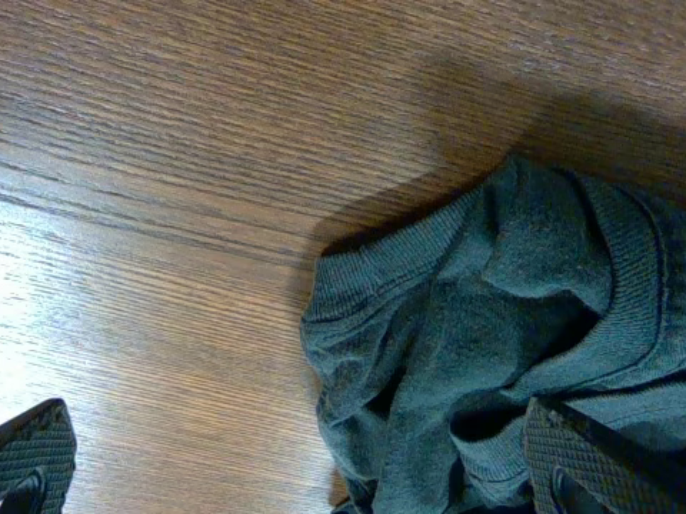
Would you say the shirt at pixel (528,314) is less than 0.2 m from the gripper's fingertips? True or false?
True.
